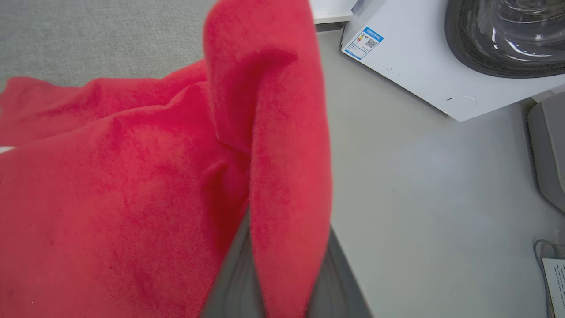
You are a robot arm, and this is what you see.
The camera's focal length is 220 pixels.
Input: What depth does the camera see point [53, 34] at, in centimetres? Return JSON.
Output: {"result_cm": 13.8}
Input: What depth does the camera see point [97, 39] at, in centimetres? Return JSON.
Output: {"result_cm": 14.9}
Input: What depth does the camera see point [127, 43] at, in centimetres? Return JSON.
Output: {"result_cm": 15.7}
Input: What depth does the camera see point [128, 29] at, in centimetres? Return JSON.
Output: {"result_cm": 16.2}
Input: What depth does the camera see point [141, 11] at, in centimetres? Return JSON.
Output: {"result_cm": 17.3}
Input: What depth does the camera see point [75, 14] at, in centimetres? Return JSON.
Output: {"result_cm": 14.9}
